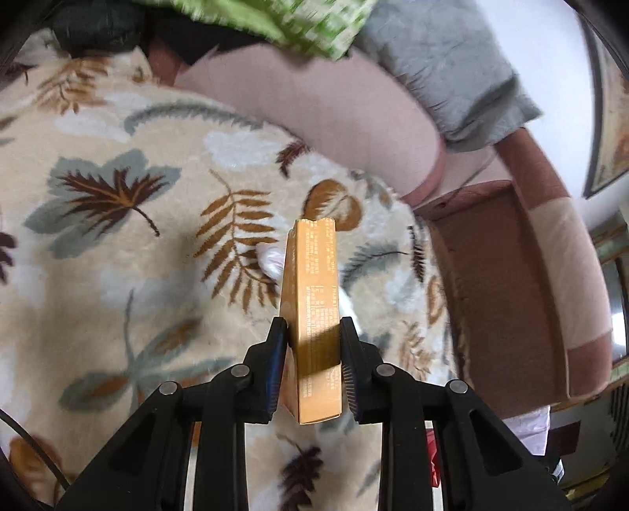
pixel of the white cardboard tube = Not in view.
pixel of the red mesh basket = Red mesh basket not visible.
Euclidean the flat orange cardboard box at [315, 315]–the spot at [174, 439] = 0.077 m.
